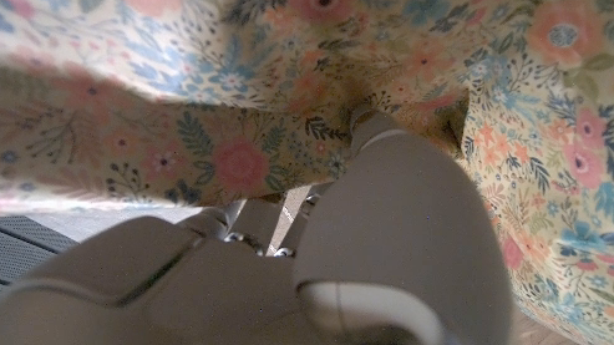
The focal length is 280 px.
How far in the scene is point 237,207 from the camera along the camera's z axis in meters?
0.117

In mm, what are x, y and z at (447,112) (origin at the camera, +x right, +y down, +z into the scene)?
(71, -28, 136)

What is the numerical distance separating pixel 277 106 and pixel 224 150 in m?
0.026

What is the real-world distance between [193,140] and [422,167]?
0.086m

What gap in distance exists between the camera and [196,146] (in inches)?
4.39

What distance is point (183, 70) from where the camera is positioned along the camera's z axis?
9.8 centimetres

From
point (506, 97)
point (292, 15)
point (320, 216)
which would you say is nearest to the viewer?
point (320, 216)

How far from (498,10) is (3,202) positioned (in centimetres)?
17.1

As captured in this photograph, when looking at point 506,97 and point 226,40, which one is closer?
point 226,40

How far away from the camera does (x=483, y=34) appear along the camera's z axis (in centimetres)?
10.0

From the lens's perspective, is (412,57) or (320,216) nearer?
(320,216)

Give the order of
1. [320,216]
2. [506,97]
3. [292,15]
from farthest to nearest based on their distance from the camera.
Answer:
[506,97] → [292,15] → [320,216]

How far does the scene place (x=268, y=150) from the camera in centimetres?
11.9

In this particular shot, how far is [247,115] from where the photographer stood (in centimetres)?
11.5

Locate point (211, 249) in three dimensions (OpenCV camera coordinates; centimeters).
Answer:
(-2.4, 1.8, 7.0)

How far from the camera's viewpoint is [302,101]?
4.55 inches

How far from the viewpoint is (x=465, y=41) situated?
0.337 feet

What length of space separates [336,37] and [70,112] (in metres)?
0.092

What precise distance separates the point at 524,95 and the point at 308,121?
0.289ft

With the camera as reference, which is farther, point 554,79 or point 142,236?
point 554,79

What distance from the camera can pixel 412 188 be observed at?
0.193 feet

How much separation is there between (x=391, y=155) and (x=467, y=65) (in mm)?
72

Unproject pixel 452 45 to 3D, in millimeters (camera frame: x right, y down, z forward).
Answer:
(56, -44, 104)
